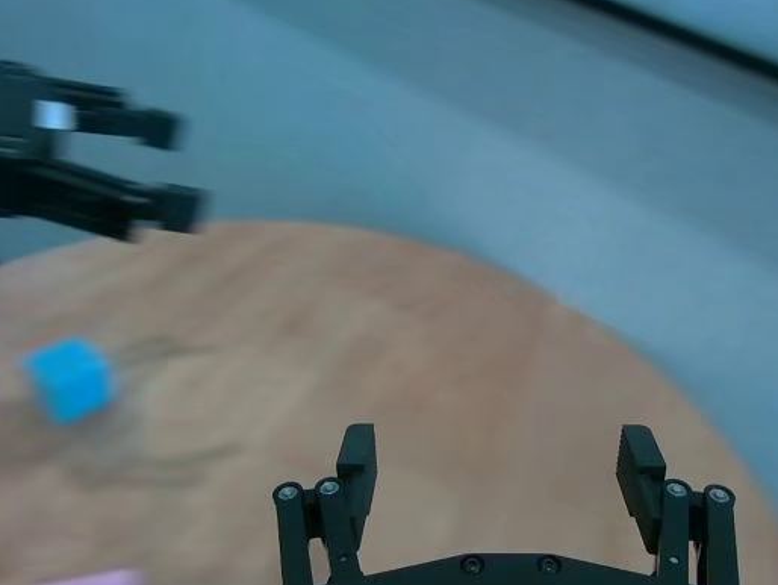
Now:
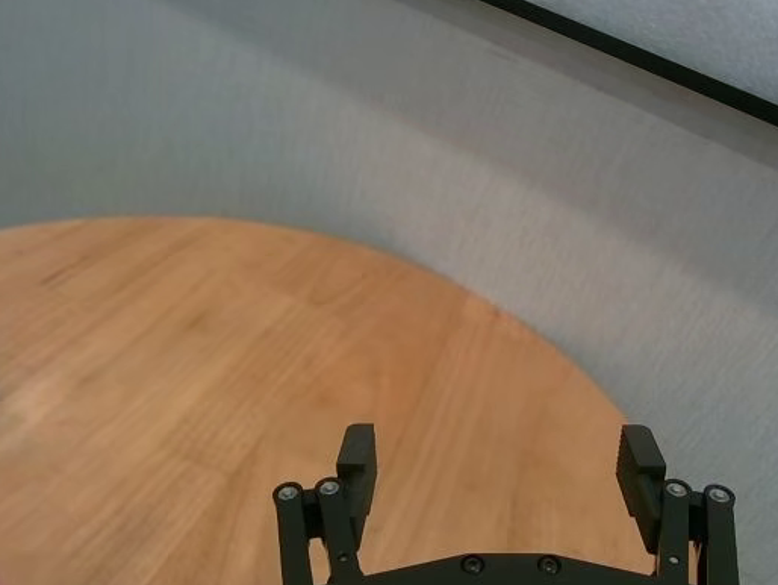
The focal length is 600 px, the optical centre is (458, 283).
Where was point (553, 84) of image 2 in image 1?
[647, 86]
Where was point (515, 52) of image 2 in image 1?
[607, 53]
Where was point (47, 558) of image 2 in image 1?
[170, 554]
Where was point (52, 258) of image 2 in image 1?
[158, 262]
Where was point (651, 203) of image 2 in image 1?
[750, 209]
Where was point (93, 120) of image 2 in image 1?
[184, 123]
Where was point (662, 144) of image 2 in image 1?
[764, 148]
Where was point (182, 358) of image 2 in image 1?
[280, 362]
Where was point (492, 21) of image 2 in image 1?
[584, 23]
